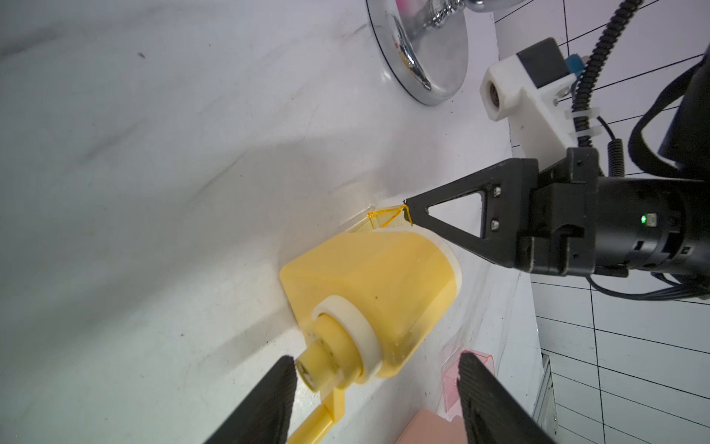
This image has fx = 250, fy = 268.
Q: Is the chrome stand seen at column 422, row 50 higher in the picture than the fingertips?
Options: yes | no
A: yes
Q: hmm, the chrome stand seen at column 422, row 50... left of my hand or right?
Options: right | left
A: right
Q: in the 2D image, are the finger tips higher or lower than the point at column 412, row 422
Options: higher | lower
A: higher
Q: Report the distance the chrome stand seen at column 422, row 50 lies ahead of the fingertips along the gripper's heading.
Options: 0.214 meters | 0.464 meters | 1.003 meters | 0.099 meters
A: 0.214 meters
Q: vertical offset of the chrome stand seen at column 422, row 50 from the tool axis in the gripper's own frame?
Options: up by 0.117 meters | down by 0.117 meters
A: up by 0.117 meters
